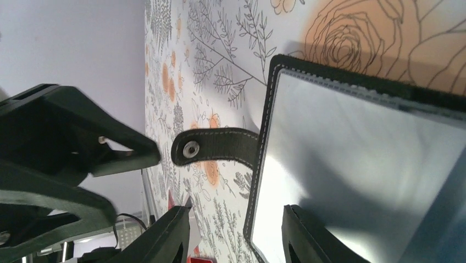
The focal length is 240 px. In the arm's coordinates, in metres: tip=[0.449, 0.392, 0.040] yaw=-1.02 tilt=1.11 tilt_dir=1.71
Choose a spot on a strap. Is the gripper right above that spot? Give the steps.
Strap: at (223, 143)
Going straight down, the gripper lands at: (278, 208)
Gap right in the image ≈ -0.037 m
Gap up in the image ≈ 0.025 m
Image right, in the arm's axes = (cos(yaw), sin(yaw)) = (cos(-1.02), sin(-1.02)) = (0.523, -0.852)
Image up, in the arm's axes = (-sin(yaw), cos(yaw)) = (0.852, 0.523)
Move = gap right × image right + gap up × image up = -0.037 × (0.523, -0.852) + 0.025 × (0.852, 0.523) = (0.002, 0.045) m
New position = tip + move = (0.449, 0.392) + (0.002, 0.045) = (0.451, 0.437) m
Distance to move = √(0.002² + 0.045²) = 0.045 m
Lined up (within 0.02 m)? 0.045 ≥ 0.02, so no
